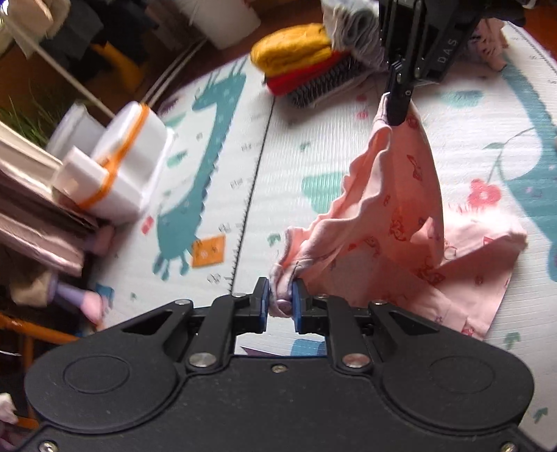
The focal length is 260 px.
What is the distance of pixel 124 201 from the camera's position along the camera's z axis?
0.65 meters

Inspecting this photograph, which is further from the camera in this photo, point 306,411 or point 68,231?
point 68,231

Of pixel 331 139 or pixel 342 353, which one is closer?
pixel 342 353

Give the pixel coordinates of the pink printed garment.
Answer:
[400,223]

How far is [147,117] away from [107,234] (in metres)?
0.42

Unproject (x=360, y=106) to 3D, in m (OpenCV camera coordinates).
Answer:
(0.161, -0.234, 0.462)

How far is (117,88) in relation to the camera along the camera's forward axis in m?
1.07

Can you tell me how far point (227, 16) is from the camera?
0.93 meters

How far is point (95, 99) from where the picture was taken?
0.86m

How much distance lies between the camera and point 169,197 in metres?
0.65

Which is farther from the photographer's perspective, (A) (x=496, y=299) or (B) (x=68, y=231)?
(B) (x=68, y=231)

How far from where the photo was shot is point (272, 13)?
3.508 feet

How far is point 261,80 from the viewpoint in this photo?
2.280ft

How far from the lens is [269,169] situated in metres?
0.51

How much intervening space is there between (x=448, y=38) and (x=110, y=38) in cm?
133.8

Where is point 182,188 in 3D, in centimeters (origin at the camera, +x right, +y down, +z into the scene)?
(-25.2, -9.0, 63.6)

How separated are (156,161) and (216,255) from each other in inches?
17.96

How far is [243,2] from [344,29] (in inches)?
38.09
